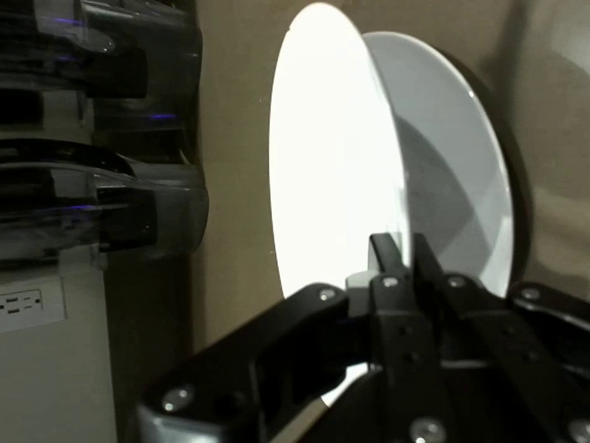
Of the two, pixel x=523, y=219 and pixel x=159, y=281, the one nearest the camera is pixel x=523, y=219.
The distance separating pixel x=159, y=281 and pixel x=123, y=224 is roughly 213 millimetres.
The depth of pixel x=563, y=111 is 166 millimetres.
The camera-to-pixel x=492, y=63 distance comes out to 192 millimetres.
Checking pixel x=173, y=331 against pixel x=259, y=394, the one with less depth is pixel x=259, y=394.
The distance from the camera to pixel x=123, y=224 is 537 millimetres.
